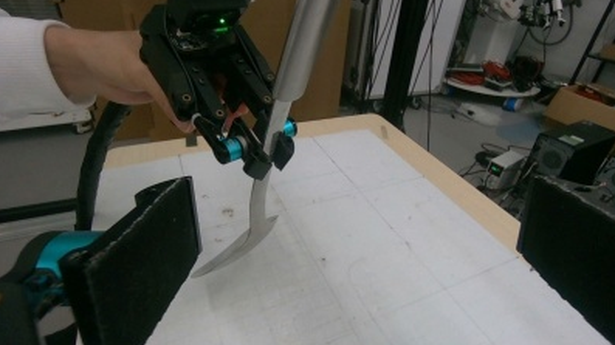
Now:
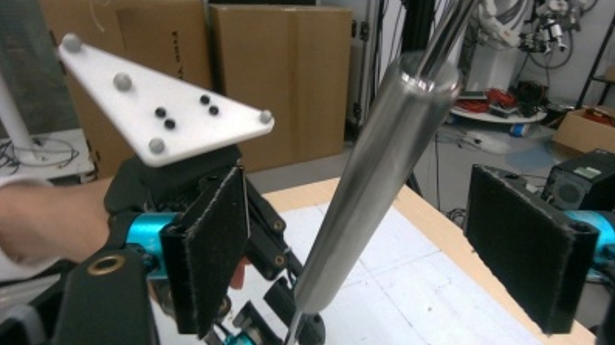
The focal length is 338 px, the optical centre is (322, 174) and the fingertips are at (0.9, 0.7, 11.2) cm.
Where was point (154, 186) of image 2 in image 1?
[178, 13]
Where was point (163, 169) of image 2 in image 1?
out of view
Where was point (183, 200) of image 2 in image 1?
[200, 36]
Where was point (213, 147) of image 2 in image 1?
out of view
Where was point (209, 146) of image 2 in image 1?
out of view
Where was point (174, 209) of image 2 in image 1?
[191, 43]
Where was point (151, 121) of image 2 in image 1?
out of view
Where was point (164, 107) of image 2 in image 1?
out of view
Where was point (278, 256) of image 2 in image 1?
[266, 95]
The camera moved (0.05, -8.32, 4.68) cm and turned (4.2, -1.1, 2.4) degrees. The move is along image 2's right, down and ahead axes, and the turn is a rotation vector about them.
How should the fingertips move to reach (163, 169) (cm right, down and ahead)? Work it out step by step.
Match in image 1: out of view, so can't triangulate
Depth ≈ 14.5 cm
Right of the camera = (x - centre x) × depth / focal length = (163 - 322) × 14.5 / 338 = -6.8 cm
Down from the camera = (y - centre y) × depth / focal length = (169 - 174) × 14.5 / 338 = -0.2 cm
Offset = (right, down, depth) - fingertips = (-6.8, -0.2, 14.5) - (0.9, 0.7, 11.2) = (-7.7, -0.9, 3.3) cm
Between the fingers? no
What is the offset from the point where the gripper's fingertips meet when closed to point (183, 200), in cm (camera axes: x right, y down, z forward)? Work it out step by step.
Match in image 1: (200, 36)
Lens distortion: small
Corrected for the turn = (200, 36) rotated by (-4.2, 1.1, -2.4) degrees = (205, 70)
Parallax in y = 70 - 200 = -130 px
Pixels from centre = 70 - 174 = -104 px
Depth = (focal length × move down - pixels from centre × move ahead) / parallax = (338 × (-8.32) - (-104) × 4.68) / (-130) = (-2812.16 - (-486.72)) / (-130) = -2325.44 / (-130) = 17.9 cm
Right of the camera = (x - centre x) × depth / focal length = (183 - 322) × 17.9 / 338 = -7.4 cm
Down from the camera = (y - centre y) × depth / focal length = (200 - 174) × 17.9 / 338 = 1.4 cm
Offset = (right, down, depth) - fingertips = (-7.4, 1.4, 17.9) - (0.9, 0.7, 11.2) = (-8.3, 0.7, 6.7) cm
Between the fingers? no
